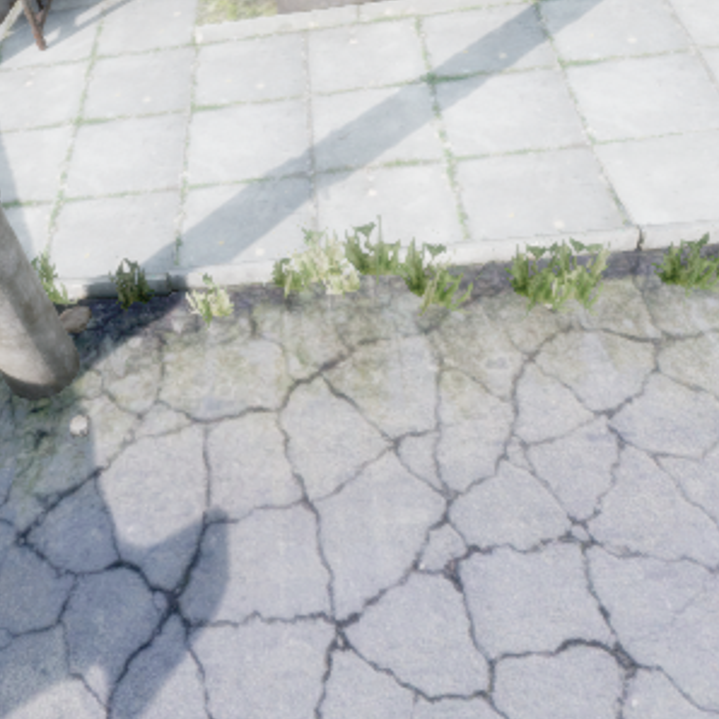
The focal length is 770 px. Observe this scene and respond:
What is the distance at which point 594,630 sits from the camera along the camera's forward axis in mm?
3819

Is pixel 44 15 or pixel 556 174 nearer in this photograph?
pixel 556 174

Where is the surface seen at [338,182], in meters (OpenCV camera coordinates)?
(-0.19, -1.32, 5.78)

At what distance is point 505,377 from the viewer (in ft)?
15.4

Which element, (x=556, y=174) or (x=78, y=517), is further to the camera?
(x=556, y=174)

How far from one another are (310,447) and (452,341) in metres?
1.12

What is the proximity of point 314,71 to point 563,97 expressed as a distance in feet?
6.61

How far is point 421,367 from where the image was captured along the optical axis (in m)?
4.74

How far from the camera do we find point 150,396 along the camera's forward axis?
464cm

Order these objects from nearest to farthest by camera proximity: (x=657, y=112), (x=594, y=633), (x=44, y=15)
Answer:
(x=594, y=633), (x=657, y=112), (x=44, y=15)

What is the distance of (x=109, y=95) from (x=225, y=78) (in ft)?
3.44

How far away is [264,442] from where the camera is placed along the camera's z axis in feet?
14.6

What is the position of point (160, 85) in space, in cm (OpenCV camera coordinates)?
(-179, -244, 666)

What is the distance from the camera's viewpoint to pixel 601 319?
16.2 ft

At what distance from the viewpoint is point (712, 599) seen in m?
3.92

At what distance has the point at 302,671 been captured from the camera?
3.68 meters

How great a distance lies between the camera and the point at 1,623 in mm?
3786

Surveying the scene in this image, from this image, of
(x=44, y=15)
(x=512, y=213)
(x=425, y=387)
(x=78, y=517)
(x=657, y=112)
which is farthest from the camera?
(x=44, y=15)

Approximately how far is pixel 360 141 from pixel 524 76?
146 centimetres

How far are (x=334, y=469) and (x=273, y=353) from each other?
2.98ft

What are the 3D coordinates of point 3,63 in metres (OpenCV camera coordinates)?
(-3.47, -2.88, 7.02)

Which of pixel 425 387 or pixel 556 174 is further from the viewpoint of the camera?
pixel 556 174

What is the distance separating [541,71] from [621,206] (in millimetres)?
1626
